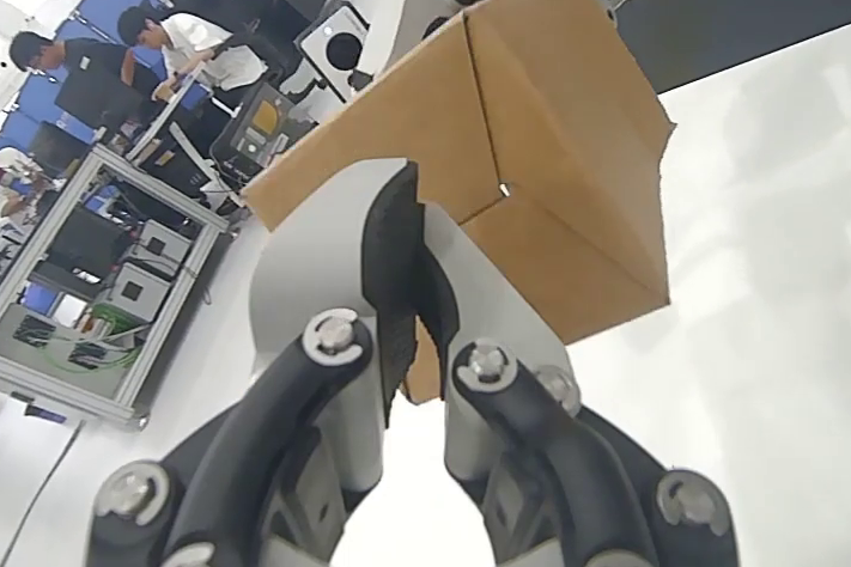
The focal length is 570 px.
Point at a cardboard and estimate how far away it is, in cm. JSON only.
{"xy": [528, 116], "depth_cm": 12.3}
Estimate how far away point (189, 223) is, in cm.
331.7
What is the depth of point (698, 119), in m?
0.48
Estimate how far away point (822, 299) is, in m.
0.34
